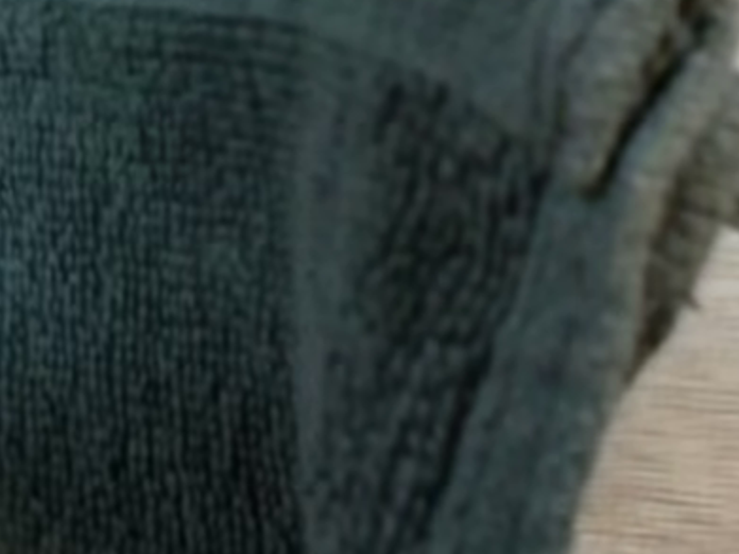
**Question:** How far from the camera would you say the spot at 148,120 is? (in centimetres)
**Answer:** 18.5

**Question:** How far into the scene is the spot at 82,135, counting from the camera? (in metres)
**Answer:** 0.185

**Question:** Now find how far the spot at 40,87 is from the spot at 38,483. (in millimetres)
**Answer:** 66

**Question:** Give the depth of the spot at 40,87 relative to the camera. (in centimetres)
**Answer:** 18.5

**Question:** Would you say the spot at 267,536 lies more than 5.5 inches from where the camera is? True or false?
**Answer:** True.

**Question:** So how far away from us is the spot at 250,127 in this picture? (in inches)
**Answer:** 7.2

